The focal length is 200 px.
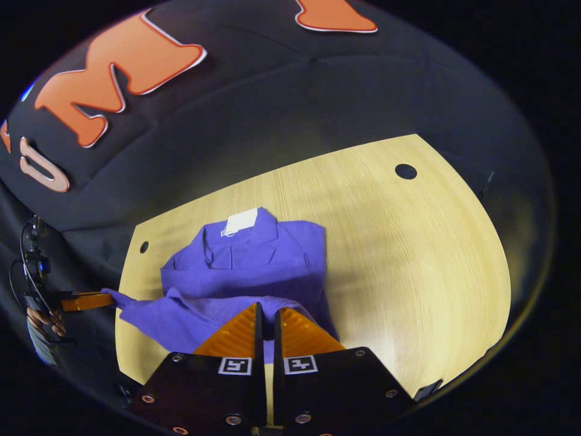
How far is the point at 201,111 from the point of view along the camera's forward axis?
0.29 m

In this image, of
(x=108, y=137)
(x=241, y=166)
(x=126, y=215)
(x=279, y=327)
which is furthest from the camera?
(x=126, y=215)

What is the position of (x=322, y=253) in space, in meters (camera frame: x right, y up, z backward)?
(0.057, -0.070, -0.336)

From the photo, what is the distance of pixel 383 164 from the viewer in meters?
0.42

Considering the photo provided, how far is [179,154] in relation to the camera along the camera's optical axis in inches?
15.17

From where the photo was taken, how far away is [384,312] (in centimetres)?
24.4

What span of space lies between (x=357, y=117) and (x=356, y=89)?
8.7 cm

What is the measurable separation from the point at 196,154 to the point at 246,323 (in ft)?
1.43

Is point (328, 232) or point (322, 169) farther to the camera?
point (322, 169)

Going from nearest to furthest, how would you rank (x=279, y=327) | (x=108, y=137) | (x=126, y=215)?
(x=279, y=327) < (x=108, y=137) < (x=126, y=215)

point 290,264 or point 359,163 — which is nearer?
point 290,264

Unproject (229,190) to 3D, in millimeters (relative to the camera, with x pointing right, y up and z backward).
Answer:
(-180, 95, -558)

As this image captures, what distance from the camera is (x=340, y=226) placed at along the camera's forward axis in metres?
0.37

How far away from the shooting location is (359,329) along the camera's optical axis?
240 millimetres

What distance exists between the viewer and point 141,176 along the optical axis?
0.41 m

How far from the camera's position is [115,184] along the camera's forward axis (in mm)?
390

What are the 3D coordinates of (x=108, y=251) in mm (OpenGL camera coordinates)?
(-885, -181, -626)

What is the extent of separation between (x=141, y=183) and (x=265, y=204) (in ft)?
1.22

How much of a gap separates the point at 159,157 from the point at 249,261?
355 millimetres

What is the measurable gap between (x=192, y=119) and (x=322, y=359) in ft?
1.42

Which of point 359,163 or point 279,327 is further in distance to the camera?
point 359,163

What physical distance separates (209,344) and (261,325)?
38mm

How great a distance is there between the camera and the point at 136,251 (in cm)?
56.3
